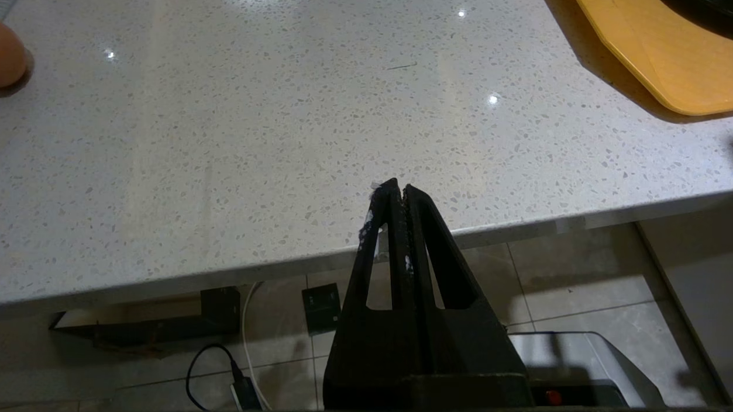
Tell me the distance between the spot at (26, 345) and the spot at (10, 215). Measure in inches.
Around 37 inches
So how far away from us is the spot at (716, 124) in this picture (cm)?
Around 28 centimeters
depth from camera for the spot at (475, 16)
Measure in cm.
Around 34 centimeters
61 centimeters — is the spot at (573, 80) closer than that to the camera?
Yes
